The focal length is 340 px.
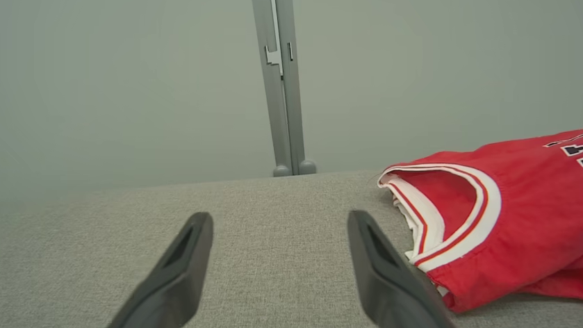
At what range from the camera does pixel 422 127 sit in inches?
24.60

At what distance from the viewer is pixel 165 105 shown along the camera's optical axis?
0.63 m

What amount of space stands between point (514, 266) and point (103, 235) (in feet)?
1.17

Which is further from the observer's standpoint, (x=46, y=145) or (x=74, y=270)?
(x=46, y=145)

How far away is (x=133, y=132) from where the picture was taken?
2.129 ft

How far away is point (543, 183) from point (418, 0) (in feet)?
1.25

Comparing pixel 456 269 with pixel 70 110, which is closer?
pixel 456 269

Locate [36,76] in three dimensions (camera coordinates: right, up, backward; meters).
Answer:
(-0.471, 0.164, -0.612)

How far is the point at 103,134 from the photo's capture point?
0.66 metres

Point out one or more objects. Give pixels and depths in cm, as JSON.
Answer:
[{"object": "garment", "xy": [559, 223], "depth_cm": 23.0}]

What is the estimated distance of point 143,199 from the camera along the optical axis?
414 mm

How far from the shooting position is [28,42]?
587 mm

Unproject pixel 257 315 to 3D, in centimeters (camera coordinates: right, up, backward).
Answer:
(-2.4, -10.6, -23.2)

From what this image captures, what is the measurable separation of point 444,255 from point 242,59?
0.47 metres

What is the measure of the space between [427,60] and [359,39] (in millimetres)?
113

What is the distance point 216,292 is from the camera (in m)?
0.25

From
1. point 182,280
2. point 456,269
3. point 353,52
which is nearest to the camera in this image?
point 182,280

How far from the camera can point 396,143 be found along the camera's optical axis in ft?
2.10
